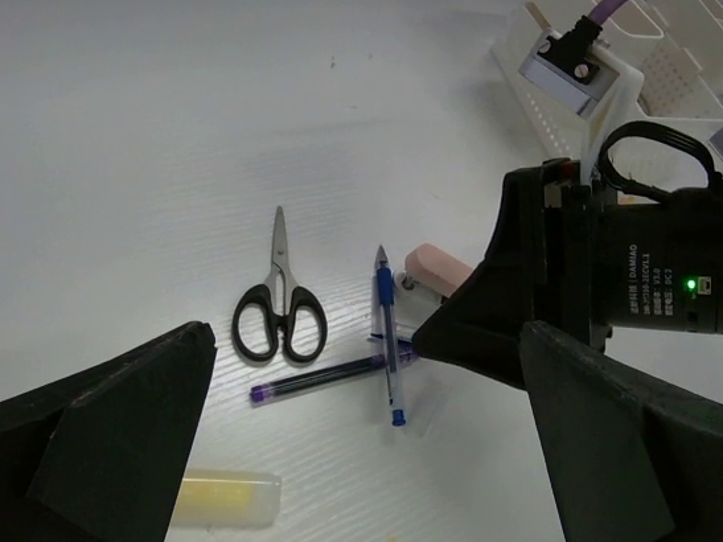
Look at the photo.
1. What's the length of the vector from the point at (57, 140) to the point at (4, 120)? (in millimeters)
It comes to 33 mm.
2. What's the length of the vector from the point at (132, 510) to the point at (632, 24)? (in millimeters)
It comes to 460 mm.
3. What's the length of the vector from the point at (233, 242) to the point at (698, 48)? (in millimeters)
It comes to 462 mm.
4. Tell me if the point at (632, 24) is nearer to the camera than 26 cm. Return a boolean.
false
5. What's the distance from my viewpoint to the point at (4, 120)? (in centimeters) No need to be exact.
Around 34 cm.
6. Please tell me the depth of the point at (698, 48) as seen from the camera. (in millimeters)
The camera is 469 mm from the point at (698, 48).
